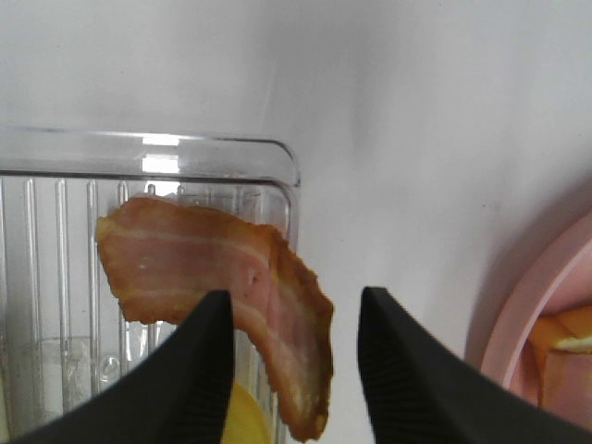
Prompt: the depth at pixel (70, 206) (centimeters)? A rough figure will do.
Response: 17 centimeters

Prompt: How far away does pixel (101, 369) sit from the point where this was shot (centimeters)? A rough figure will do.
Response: 19 centimeters

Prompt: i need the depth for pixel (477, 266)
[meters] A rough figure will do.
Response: 0.20 meters

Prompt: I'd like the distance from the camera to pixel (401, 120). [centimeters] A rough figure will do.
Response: 19 centimeters

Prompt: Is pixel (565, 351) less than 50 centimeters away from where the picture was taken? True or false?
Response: true

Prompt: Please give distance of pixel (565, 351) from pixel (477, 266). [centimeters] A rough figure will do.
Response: 5 centimeters

